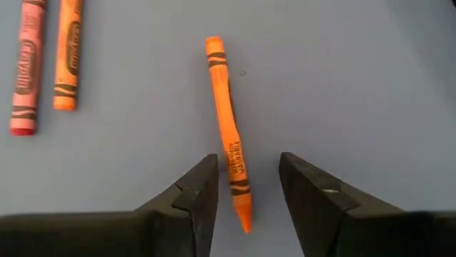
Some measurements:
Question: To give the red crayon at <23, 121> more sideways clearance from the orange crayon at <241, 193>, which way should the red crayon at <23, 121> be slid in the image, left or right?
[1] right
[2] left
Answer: 2

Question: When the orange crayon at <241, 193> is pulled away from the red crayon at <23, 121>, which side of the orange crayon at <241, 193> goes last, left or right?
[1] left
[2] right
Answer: 1

